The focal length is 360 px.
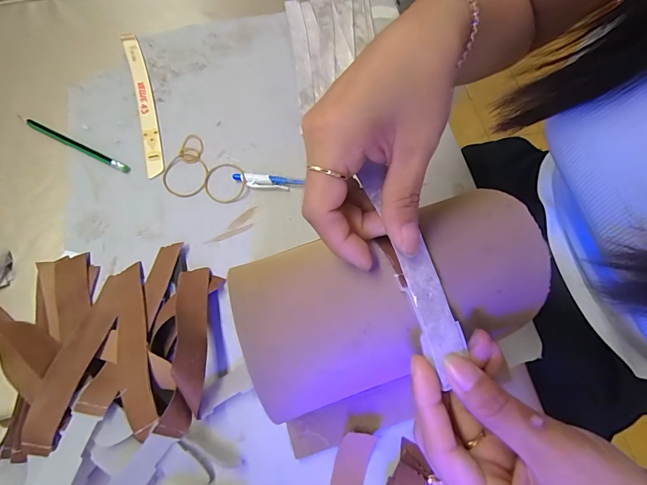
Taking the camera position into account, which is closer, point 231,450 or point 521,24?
point 231,450

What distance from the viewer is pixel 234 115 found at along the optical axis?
38.8cm

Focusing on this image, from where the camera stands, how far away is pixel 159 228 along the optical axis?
344mm

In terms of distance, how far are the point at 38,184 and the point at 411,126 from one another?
38.6cm

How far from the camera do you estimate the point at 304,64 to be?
1.348 feet

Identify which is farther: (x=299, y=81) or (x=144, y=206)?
(x=299, y=81)

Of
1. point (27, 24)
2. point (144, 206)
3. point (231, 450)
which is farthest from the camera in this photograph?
point (27, 24)

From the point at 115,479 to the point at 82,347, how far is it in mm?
104

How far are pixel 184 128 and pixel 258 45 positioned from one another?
13.8 centimetres

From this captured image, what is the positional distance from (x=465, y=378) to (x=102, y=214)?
0.349m

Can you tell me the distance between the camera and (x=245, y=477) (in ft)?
0.895

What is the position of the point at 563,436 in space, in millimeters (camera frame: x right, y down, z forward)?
(101, 82, 150)

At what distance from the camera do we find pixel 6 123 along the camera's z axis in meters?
0.384

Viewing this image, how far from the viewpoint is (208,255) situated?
0.335 meters

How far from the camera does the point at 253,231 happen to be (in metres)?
0.344

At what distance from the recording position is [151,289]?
12.65 inches

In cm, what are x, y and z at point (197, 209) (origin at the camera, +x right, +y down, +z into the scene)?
(-12.5, -3.3, 35.2)

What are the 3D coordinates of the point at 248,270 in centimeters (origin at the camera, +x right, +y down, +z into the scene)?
(-4.7, 1.7, 22.0)

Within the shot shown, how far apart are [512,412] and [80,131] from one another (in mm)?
453

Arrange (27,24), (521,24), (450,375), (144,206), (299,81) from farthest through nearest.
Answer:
(27,24) > (299,81) > (144,206) > (521,24) > (450,375)

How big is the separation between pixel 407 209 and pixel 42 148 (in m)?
0.400

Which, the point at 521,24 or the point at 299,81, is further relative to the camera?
the point at 299,81

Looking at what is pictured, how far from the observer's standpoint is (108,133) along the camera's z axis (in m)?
0.380
